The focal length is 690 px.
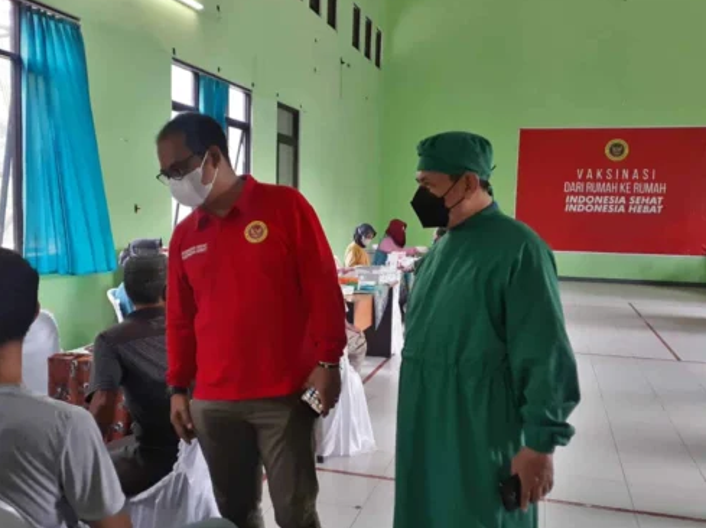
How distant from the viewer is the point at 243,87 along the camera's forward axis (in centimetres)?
699

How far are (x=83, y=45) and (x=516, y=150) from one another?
9.46 meters

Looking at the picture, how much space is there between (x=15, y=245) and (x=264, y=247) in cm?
290

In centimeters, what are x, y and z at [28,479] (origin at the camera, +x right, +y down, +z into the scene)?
(-56, 38, 117)

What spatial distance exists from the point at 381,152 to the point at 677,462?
10.1 meters

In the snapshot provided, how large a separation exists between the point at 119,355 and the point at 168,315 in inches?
8.8

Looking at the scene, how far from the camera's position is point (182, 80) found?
238 inches

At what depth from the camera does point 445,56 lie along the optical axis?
1279 centimetres

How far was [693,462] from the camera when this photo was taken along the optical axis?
374 centimetres

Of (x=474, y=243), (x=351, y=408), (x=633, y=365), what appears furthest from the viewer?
(x=633, y=365)

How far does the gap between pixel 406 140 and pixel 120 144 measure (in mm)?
8714

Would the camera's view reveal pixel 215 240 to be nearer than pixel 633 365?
Yes

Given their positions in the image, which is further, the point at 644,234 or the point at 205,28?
the point at 644,234

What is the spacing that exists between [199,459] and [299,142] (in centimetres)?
702

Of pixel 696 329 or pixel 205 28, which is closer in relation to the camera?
pixel 205 28

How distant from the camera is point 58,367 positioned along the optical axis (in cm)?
302

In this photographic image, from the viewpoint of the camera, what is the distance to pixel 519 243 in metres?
1.56

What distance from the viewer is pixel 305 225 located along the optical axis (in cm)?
183

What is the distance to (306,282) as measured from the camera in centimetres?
182

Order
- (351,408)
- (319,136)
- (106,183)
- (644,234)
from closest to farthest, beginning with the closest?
(351,408) → (106,183) → (319,136) → (644,234)

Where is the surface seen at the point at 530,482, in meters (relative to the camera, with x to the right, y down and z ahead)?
(0.39, 0.48, 1.54)

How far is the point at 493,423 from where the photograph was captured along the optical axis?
5.24 feet

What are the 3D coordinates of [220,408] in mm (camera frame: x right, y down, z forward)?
(-351, 383, 1800)
